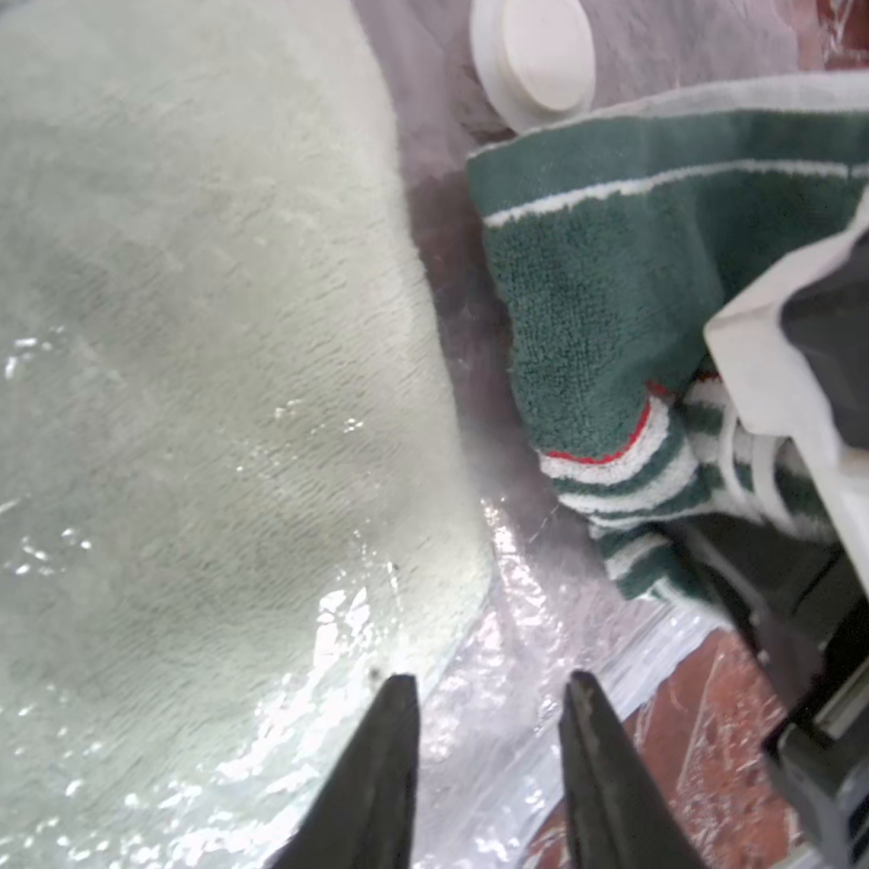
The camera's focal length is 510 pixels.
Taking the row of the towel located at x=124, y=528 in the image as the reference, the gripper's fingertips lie below it.
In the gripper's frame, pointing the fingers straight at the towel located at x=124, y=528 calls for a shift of 7.2 centimeters to the left and 2.3 centimeters up.
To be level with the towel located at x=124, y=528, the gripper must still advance 1.8 centimeters.
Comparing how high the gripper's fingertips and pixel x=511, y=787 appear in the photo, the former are higher.
